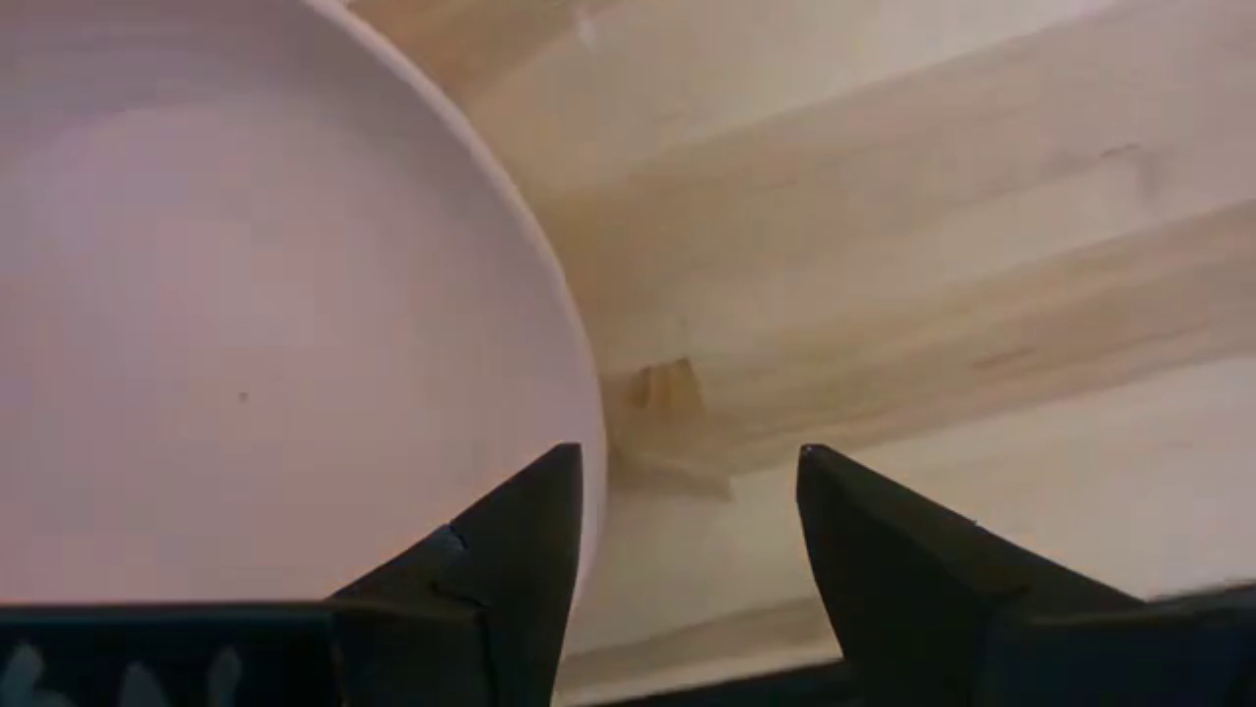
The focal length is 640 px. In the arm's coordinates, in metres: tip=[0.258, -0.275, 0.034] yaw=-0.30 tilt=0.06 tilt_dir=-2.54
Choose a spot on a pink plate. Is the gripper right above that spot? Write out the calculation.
Pink plate: pixel (234, 295)
Spot straight below the gripper: (685, 380)
Error right in the picture ~ -0.104 m
Error up in the picture ~ 0.019 m
Picture right, in the arm's axes = (cos(yaw), sin(yaw)) = (cos(-0.30), sin(-0.30)) = (0.955, -0.296)
Picture up, in the arm's axes = (-sin(yaw), cos(yaw)) = (0.296, 0.955)
Move = error right * picture right + error up * picture up = -0.104 * (0.955, -0.296) + 0.019 * (0.296, 0.955) = (-0.094, 0.049) m
New position = tip + move = (0.258, -0.275) + (-0.094, 0.049) = (0.164, -0.226) m
Length of the move = sqrt((-0.094)**2 + 0.049**2) = 0.106 m
Lined up (within 0.02 m)? 0.106 >= 0.02, so no
